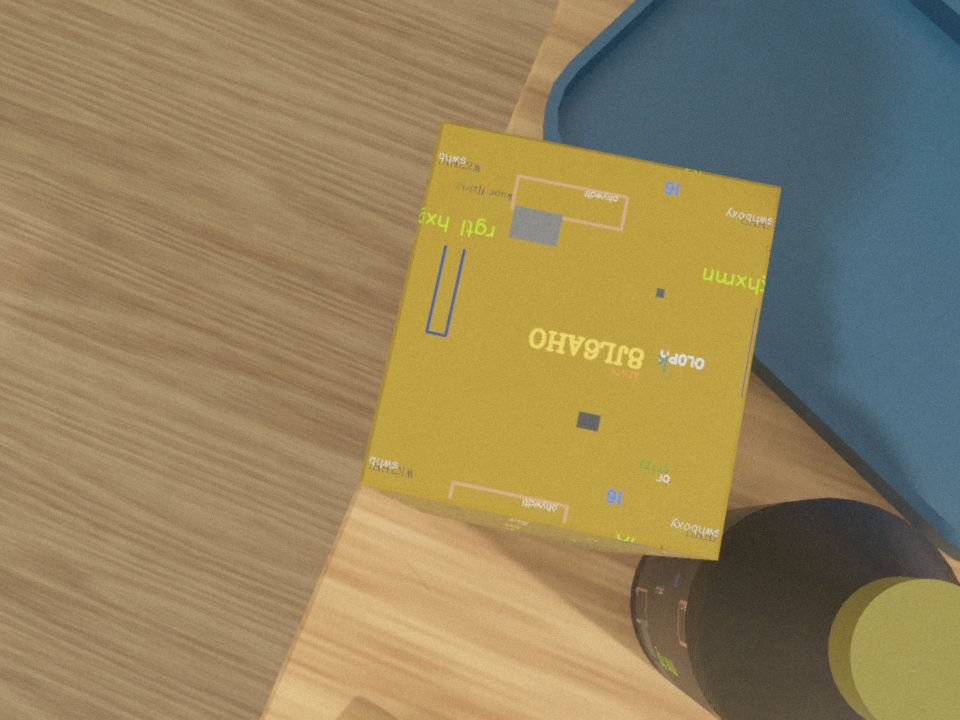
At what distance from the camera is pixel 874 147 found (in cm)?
40.0

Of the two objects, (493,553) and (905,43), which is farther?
(905,43)

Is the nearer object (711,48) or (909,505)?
(909,505)

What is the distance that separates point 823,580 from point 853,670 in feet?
0.10

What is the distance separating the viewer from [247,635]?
1084 millimetres

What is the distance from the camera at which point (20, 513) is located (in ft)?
3.63

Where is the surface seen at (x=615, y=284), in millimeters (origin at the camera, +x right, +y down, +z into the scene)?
(25, -14, 195)

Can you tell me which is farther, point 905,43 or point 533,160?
point 905,43

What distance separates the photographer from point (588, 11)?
0.41 m

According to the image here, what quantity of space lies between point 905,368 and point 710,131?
113mm

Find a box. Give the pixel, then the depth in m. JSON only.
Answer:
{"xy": [573, 345], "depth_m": 0.193}

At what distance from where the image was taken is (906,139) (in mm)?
401

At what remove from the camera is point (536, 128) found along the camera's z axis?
0.41 meters

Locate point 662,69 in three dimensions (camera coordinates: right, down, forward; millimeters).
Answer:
(70, -111, 406)

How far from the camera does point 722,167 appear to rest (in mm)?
400

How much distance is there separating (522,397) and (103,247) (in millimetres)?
1057

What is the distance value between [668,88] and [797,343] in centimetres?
10.8

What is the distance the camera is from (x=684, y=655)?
0.901 feet
